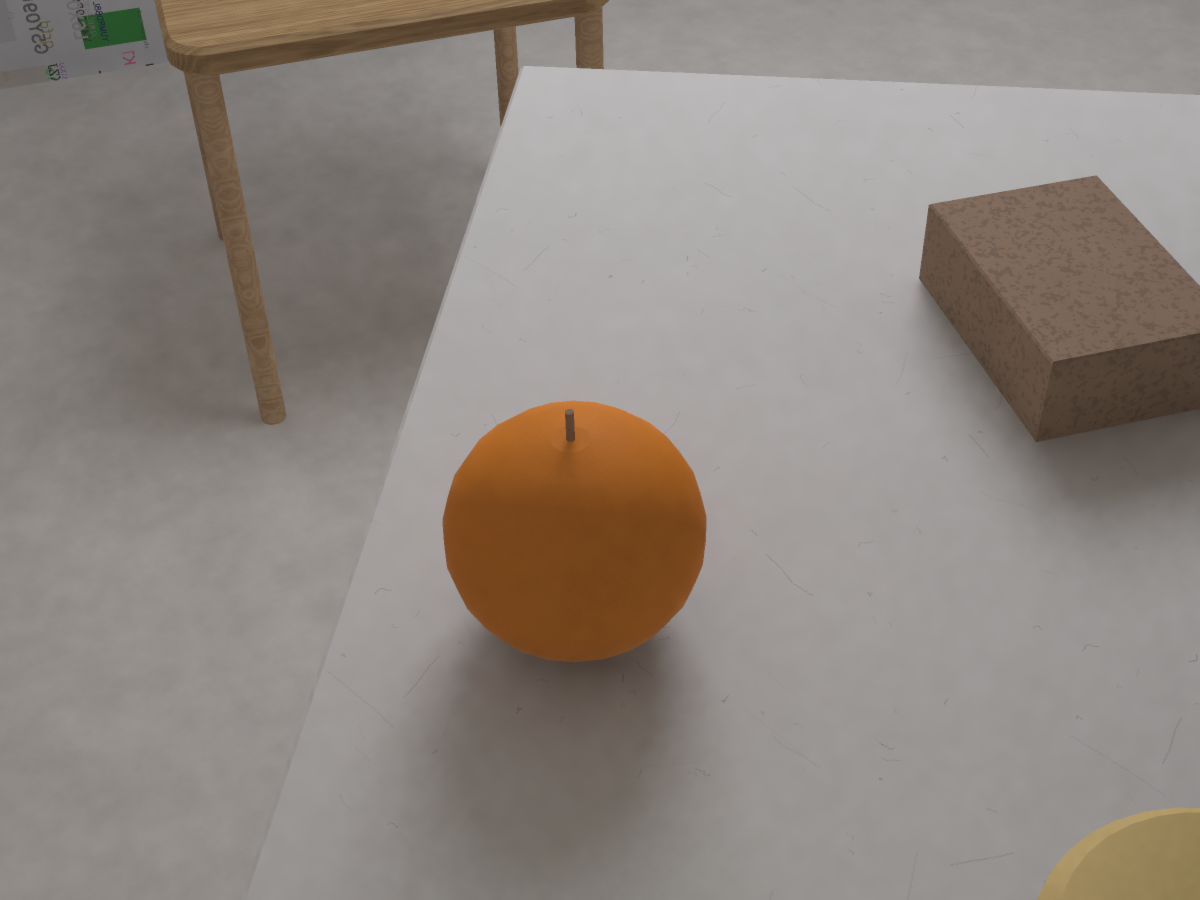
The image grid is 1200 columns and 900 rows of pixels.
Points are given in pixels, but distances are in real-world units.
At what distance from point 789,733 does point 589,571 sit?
0.260ft

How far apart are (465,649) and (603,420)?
0.284 feet

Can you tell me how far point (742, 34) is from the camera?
97.23 inches

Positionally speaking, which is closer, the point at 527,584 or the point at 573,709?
the point at 527,584

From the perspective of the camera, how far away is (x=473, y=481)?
1.517 ft

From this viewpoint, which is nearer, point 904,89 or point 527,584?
point 527,584

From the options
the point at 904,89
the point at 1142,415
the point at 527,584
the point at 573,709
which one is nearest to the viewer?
the point at 527,584

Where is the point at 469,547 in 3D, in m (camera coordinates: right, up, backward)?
(-0.037, -0.027, -0.458)

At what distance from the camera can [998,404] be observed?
0.578m

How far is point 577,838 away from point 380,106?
2003 mm

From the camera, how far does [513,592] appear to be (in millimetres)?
452

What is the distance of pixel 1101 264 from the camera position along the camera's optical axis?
22.81 inches

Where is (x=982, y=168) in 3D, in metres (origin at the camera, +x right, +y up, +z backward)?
(0.163, 0.120, -0.695)

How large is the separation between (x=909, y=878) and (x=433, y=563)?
0.596 ft

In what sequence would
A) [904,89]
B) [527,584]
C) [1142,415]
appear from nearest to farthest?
[527,584], [1142,415], [904,89]

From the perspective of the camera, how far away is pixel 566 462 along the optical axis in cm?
45.3

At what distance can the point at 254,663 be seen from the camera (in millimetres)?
1548

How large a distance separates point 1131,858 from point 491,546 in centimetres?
20.1

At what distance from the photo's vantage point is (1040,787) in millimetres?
454

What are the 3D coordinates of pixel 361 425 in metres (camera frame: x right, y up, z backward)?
(-0.265, 0.027, -1.806)

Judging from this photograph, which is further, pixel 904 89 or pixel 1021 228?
pixel 904 89

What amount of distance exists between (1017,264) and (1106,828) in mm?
303

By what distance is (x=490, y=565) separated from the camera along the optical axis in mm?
453
